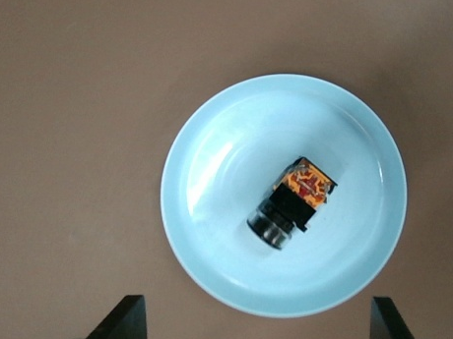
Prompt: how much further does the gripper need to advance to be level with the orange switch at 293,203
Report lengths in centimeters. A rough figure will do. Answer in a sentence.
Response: The approach-axis offset between the TCP and the orange switch at 293,203 is 12 cm.

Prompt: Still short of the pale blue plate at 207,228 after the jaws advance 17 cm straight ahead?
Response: no

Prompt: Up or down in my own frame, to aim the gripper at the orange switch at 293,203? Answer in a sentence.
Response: In the gripper frame, pointing straight at the orange switch at 293,203 requires the gripper to move up.

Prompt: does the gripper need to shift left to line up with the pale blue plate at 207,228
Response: yes

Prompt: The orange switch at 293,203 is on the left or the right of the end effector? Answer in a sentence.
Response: In this image, the orange switch at 293,203 sits on the gripper's right.

